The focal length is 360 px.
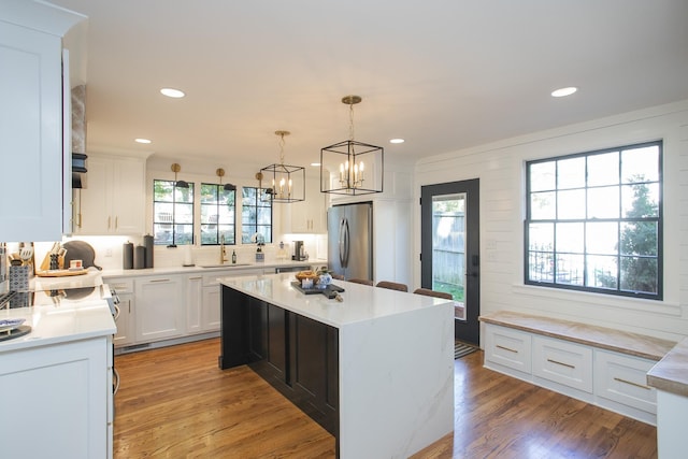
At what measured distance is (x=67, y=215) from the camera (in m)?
1.93

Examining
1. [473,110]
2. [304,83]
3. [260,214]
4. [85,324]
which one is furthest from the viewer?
[260,214]

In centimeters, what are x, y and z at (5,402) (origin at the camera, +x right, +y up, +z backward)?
(-143, -73, -153)

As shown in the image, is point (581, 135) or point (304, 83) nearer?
point (304, 83)

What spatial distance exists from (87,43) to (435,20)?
1.83m

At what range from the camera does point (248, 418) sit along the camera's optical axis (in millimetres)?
2703

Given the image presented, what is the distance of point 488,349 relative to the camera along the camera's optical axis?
3.68 metres

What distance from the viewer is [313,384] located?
2.59m

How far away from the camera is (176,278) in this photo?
14.7 feet

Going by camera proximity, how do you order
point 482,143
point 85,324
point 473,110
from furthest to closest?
point 482,143
point 473,110
point 85,324

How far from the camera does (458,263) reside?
15.0ft

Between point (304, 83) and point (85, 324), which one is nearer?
point (85, 324)

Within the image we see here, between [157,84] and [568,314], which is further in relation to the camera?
[568,314]

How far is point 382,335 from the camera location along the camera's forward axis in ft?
7.00

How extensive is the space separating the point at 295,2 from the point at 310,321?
76.7 inches

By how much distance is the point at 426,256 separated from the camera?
4965 mm

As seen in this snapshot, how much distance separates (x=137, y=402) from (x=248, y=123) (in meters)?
2.57

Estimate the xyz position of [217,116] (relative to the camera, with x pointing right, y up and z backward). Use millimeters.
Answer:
(-1106, 988, -3162)

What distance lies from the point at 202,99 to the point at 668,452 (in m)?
3.26

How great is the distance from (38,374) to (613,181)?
171 inches

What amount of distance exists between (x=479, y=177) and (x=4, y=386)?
4344mm

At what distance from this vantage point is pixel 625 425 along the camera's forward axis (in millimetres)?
2605

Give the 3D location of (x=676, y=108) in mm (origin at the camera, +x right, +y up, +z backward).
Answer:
(2683, 980, -2912)
